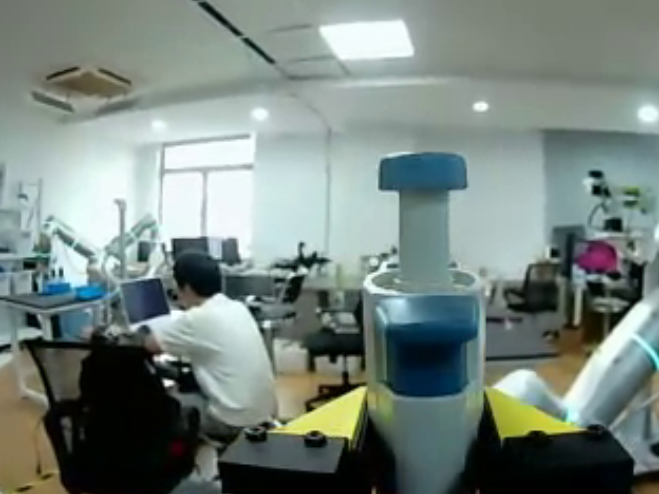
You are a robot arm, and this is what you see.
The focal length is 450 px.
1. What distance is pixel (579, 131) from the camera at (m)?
That's 4.790 m.
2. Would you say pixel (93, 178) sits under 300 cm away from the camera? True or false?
False
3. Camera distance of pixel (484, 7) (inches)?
The depth is 93.6 in.
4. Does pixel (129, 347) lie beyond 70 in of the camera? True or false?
False
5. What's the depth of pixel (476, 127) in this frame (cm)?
506.1 cm.
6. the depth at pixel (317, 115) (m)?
The depth is 4.882 m.
